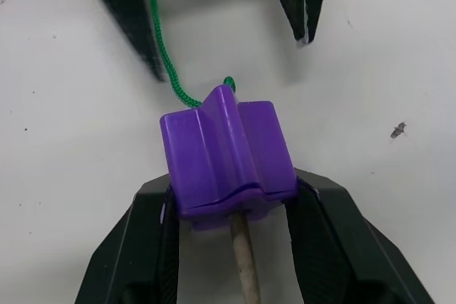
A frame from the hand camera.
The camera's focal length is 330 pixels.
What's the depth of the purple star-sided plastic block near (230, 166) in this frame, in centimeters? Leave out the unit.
7.6

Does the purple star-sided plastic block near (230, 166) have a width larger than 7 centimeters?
no

